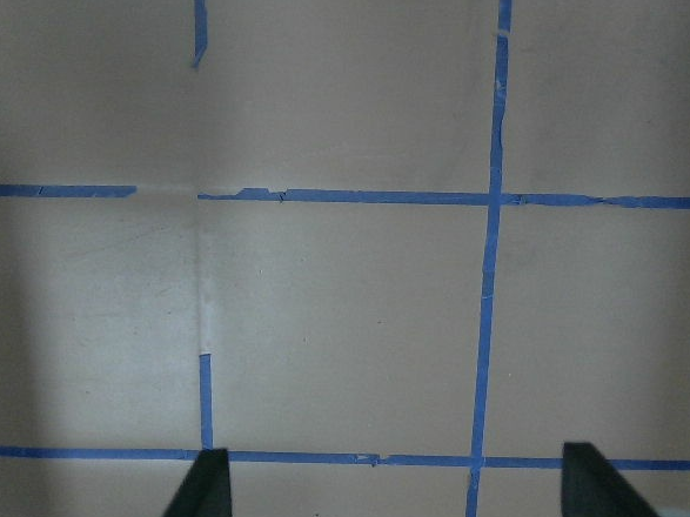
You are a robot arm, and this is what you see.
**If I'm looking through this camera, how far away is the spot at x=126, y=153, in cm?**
46.0 centimeters.

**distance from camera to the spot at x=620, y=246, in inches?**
18.3 inches.

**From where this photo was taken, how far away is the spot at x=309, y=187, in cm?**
46.2 centimeters.

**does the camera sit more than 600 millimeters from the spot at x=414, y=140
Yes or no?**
No.

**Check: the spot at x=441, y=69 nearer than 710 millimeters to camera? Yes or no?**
Yes.

